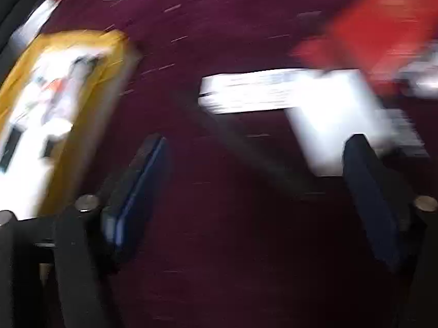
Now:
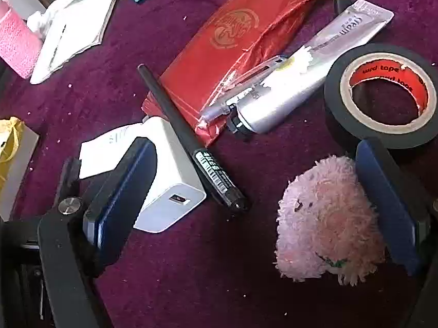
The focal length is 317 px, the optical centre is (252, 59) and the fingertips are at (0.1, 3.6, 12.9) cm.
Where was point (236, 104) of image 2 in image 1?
[420, 73]
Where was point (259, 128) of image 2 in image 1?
out of view
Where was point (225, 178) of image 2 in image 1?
[416, 133]
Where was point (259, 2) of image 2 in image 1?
out of view
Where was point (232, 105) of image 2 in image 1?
[414, 73]
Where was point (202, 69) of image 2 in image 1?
[373, 32]
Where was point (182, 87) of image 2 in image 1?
[355, 44]
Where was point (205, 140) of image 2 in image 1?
[386, 96]
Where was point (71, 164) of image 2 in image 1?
[195, 96]
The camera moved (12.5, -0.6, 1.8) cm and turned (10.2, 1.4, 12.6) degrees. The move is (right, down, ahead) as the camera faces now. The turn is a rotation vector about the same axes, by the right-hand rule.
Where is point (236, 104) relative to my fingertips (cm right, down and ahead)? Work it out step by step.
Same point in image 1: (420, 73)
Lens distortion: too large to triangulate
Estimated depth ≈ 18.2 cm
Right of the camera = (x - centre x) * depth / focal length = (236 - 252) * 18.2 / 317 = -0.9 cm
Down from the camera = (y - centre y) * depth / focal length = (104 - 59) * 18.2 / 317 = 2.6 cm
Offset = (right, down, depth) - fingertips = (-0.9, 2.6, 18.2) - (0.1, 3.6, 12.9) = (-1.0, -1.0, 5.3) cm
Between the fingers? no
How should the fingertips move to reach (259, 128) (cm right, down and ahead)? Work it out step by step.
Same point in image 1: out of view, so can't triangulate
Estimated depth ≈ 17.2 cm
Right of the camera = (x - centre x) * depth / focal length = (259 - 252) * 17.2 / 317 = 0.4 cm
Down from the camera = (y - centre y) * depth / focal length = (128 - 59) * 17.2 / 317 = 3.7 cm
Offset = (right, down, depth) - fingertips = (0.4, 3.7, 17.2) - (0.1, 3.6, 12.9) = (0.3, 0.1, 4.3) cm
Between the fingers? no
